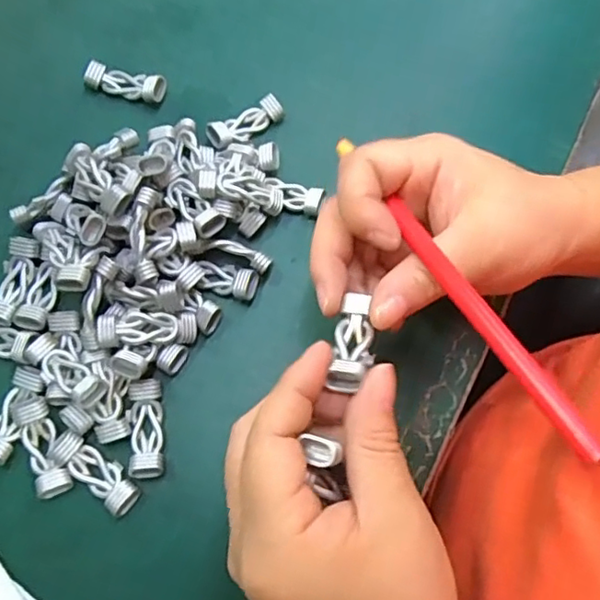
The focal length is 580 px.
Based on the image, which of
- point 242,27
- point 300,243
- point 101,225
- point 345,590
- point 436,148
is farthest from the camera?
point 242,27

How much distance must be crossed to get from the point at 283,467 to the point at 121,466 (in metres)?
0.120

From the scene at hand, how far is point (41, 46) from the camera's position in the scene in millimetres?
343

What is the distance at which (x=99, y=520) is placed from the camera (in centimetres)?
26.9

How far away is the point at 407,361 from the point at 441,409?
0.029 meters

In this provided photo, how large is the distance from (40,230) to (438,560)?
0.785ft

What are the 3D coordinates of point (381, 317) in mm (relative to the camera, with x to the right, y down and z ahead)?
(32, 7, 230)

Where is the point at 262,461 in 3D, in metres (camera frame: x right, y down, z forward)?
(-0.012, 0.052, 0.188)

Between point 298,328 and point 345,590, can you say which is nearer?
point 345,590

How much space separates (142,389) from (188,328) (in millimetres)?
36

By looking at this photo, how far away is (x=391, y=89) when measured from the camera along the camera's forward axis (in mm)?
344

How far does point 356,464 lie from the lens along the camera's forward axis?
0.652 feet

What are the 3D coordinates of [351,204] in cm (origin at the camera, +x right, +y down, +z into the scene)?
(2.1, -3.8, 23.1)

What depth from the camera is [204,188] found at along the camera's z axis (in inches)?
11.45

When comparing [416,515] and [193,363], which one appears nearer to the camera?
[416,515]

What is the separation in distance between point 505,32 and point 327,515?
315 mm

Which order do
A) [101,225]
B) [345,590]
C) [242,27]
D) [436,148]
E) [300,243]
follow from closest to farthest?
[345,590], [436,148], [101,225], [300,243], [242,27]

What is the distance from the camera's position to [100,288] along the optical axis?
279 millimetres

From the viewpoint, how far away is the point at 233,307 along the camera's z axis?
302mm

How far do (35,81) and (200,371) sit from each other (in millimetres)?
198

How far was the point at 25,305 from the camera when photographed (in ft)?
0.952

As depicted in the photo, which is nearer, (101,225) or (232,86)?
(101,225)

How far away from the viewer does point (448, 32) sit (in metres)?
0.359
